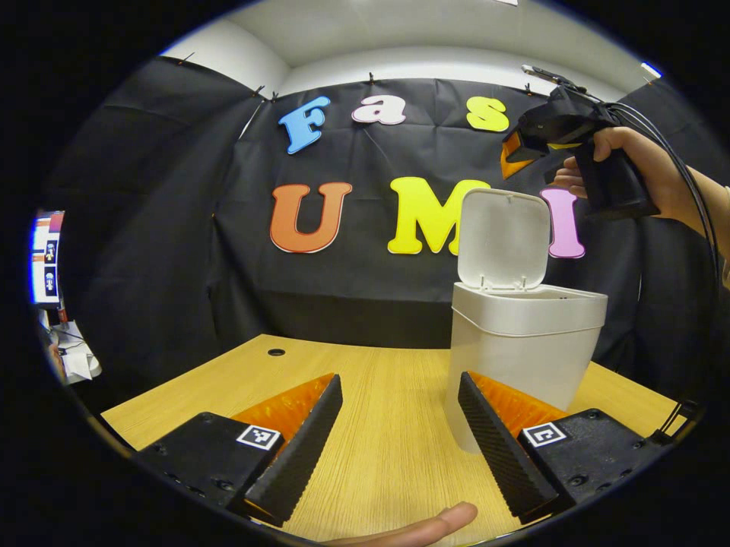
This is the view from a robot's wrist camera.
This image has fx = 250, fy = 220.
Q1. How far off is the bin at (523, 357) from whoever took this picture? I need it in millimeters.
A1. about 198 millimeters

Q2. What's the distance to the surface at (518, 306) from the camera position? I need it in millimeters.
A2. about 194 millimeters

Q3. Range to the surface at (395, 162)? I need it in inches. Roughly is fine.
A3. about 29 inches

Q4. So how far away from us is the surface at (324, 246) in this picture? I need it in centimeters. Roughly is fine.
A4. about 77 centimeters

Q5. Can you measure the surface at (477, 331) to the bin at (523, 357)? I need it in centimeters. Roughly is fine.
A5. about 6 centimeters

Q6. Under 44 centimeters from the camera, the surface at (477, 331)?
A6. yes

